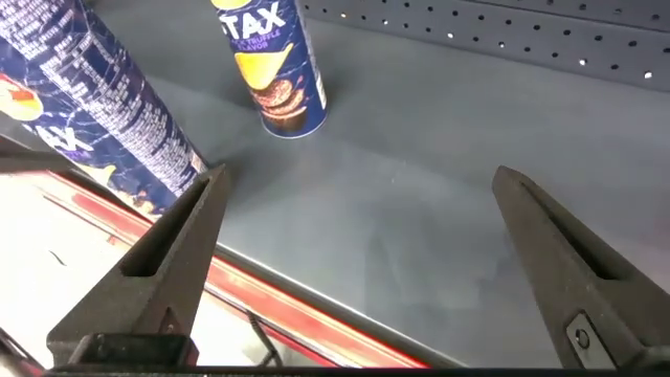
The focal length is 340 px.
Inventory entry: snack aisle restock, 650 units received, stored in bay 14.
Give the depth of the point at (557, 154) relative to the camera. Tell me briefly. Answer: The camera depth at the point at (557, 154) is 28 cm.
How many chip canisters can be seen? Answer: There are two chip canisters.
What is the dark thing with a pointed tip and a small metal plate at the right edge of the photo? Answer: A gripper finger.
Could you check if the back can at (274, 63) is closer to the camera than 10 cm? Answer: No
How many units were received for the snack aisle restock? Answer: The entry says 650 units were received.
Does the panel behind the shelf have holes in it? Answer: Yes, it does.
